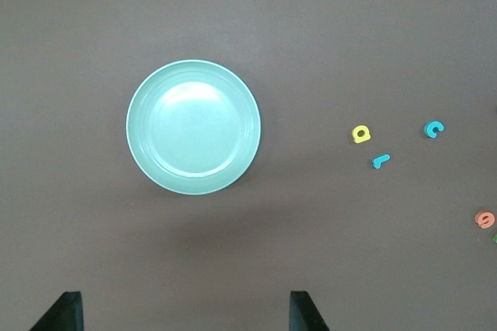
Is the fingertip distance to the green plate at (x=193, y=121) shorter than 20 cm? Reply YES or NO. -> NO
